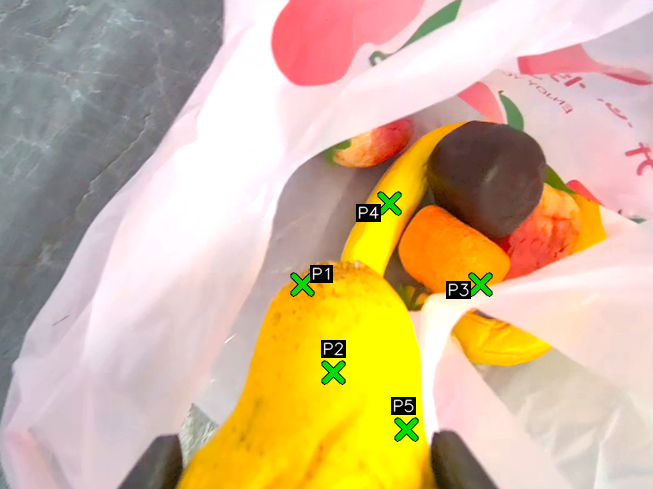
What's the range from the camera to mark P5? 0.083 m
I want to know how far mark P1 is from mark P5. 0.034 m
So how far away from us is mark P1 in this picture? 0.095 m
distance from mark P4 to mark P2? 0.165 m
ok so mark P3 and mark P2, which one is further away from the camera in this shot mark P3
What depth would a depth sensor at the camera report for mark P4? 0.238 m
